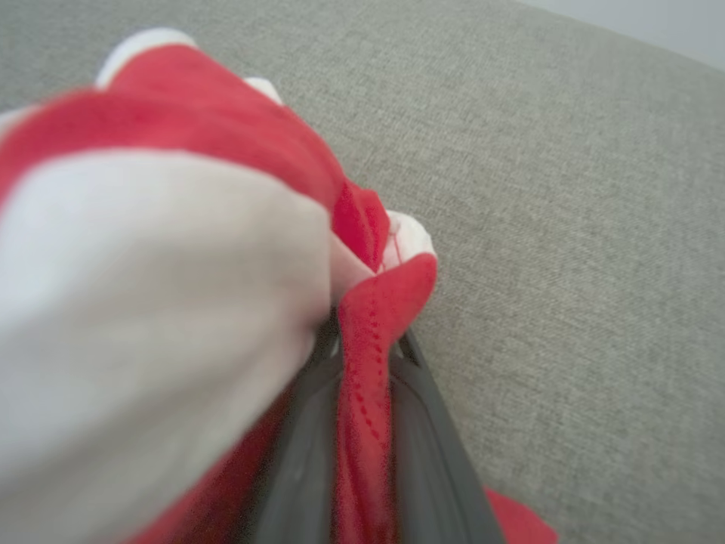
Question: The point at (x=638, y=178) or the point at (x=616, y=476): which one is farther away from the camera?
1: the point at (x=616, y=476)
2: the point at (x=638, y=178)
Answer: 2: the point at (x=638, y=178)

Question: Can you tell if the point at (x=396, y=200) is more than 7 cm away from the camera?
1: No
2: Yes
Answer: 2: Yes

Question: From the point at (x=604, y=452), how far is the point at (x=417, y=199)?
1: 4.1 cm
2: 8.7 cm
3: 2.0 cm
Answer: 2: 8.7 cm

Question: Say how much deeper the point at (x=541, y=85) sits than the point at (x=604, y=452).
1: 3.1 cm
2: 6.4 cm
Answer: 2: 6.4 cm

Question: So is the point at (x=417, y=199) further from the camera than 6 cm, would you say?
1: Yes
2: No
Answer: 1: Yes

Question: The point at (x=365, y=112) — depth?
1: 29.3 cm
2: 13.8 cm
Answer: 2: 13.8 cm

Question: need distance the point at (x=396, y=200) to the point at (x=638, y=178)
1: 8.4 cm
2: 15.6 cm
Answer: 1: 8.4 cm

